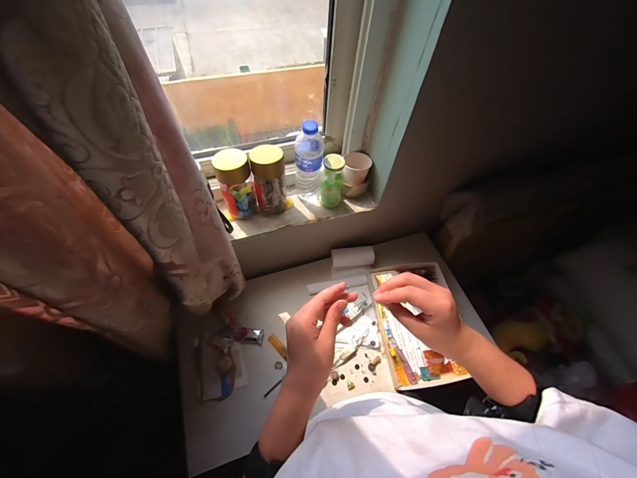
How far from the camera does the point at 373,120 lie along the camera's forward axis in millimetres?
640

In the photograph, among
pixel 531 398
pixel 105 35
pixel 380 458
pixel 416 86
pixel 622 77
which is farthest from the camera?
pixel 622 77

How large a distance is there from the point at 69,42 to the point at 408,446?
0.448 meters

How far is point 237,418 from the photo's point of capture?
2.090 feet

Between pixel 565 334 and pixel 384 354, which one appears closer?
pixel 384 354

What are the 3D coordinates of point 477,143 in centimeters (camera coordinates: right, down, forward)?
(57.8, -34.7, 101.3)

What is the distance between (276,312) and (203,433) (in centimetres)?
30.8

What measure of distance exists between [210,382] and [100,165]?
592 mm

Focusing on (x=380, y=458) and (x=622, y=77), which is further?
(x=622, y=77)

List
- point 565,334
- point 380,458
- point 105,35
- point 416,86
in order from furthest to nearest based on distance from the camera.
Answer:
point 565,334 > point 416,86 > point 380,458 > point 105,35

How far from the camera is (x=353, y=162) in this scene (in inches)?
27.67

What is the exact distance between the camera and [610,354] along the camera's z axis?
936 millimetres

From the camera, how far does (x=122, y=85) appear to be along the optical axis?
0.709 ft

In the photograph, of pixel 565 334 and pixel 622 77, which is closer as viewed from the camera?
pixel 622 77

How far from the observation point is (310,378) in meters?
0.317

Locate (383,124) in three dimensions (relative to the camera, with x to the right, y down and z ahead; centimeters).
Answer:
(14.2, -24.9, 60.6)

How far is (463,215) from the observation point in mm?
746

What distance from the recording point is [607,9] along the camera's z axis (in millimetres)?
519

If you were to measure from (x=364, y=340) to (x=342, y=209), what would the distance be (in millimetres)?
347

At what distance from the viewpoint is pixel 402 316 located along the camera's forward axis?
0.349m

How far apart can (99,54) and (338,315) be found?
1.058 ft

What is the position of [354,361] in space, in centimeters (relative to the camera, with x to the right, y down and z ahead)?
(9.0, 30.7, 70.4)

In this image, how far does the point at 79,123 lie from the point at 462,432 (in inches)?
16.89
